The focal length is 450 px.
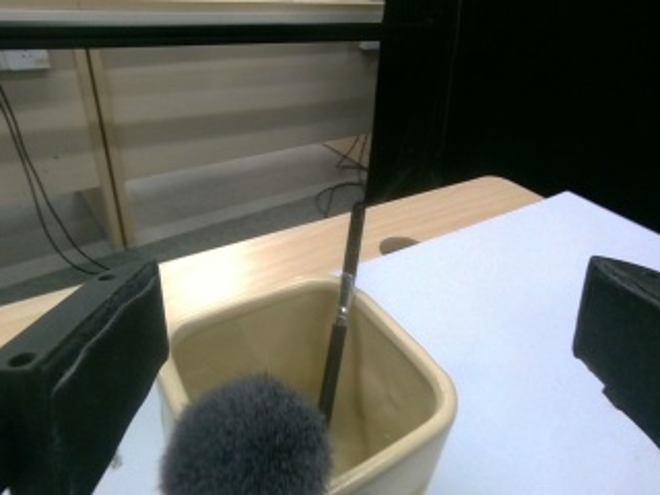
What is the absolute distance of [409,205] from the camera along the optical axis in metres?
0.518

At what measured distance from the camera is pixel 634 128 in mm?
896

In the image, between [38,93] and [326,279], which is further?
[38,93]

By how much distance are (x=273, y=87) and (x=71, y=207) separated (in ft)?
2.703

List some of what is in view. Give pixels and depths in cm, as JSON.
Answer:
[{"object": "beige cup", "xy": [405, 411], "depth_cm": 16.6}, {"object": "makeup brush", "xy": [244, 442], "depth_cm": 8.1}]

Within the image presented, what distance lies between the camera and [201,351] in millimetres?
163

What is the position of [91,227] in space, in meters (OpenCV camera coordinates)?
(-0.820, -0.067, 1.527)

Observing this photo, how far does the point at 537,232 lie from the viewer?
0.453m

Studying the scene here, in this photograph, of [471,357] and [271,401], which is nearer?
[271,401]

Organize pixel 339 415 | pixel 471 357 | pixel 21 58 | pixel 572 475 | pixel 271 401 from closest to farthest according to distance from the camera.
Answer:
1. pixel 271 401
2. pixel 339 415
3. pixel 572 475
4. pixel 471 357
5. pixel 21 58

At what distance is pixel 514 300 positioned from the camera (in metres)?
0.359

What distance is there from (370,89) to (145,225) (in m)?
0.990

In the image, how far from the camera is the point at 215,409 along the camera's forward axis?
0.087m

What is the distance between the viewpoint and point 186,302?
0.349 meters

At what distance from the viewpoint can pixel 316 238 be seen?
44.2 cm

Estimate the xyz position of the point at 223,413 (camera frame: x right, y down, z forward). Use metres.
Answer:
(-0.020, 0.032, 0.085)

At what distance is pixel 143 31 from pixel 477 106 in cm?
89.0

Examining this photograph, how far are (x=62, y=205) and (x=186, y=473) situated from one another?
1738 millimetres
